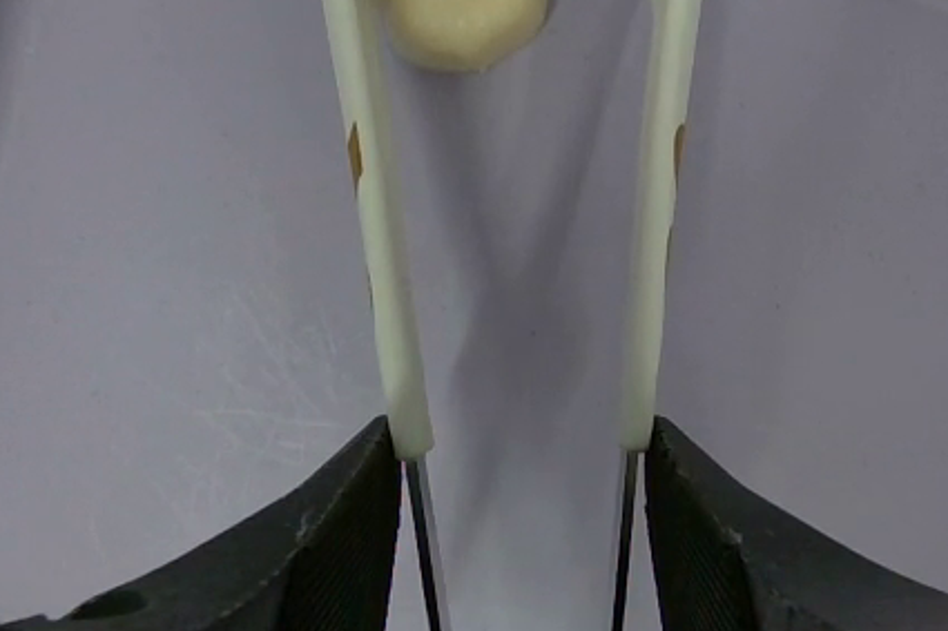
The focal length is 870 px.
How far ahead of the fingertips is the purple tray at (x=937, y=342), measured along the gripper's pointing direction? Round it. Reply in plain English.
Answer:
I'd say 1 inch.
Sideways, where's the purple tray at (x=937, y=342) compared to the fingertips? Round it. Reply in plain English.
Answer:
Maybe 3 inches to the right.
